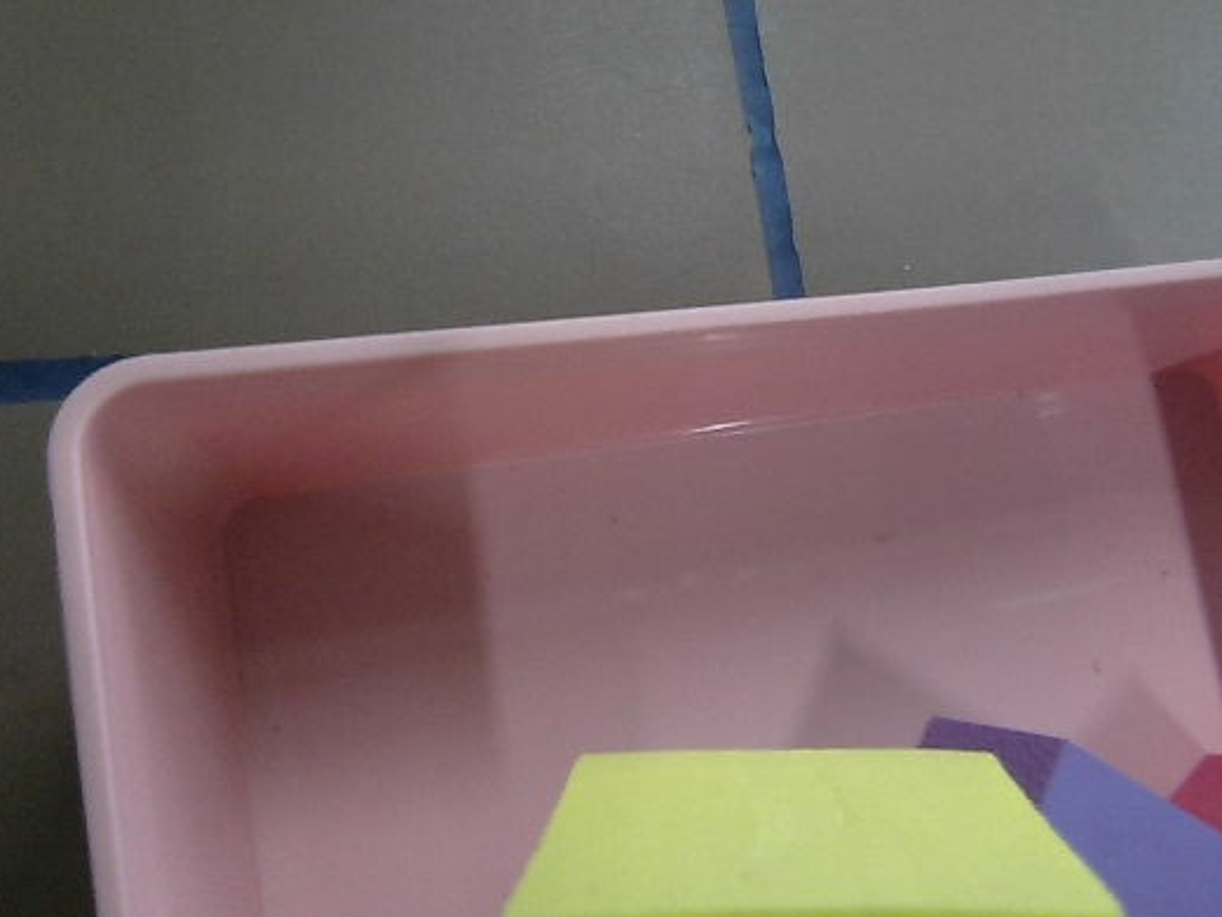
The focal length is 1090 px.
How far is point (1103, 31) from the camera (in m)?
0.376
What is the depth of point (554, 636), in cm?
28.0
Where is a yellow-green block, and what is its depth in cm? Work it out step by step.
Position in the image: (838, 868)
Opposite edges: (526, 868), (1087, 868)
Size in the image = 1087 - 526 = 561 px
True size ≈ 5.6 cm
Distance from the camera = focal length * true size / size in the image = 1090 * 5.6 / 561 = 10.9 cm
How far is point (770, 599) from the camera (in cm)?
30.0
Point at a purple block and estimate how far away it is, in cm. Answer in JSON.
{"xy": [1180, 880], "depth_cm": 25.5}
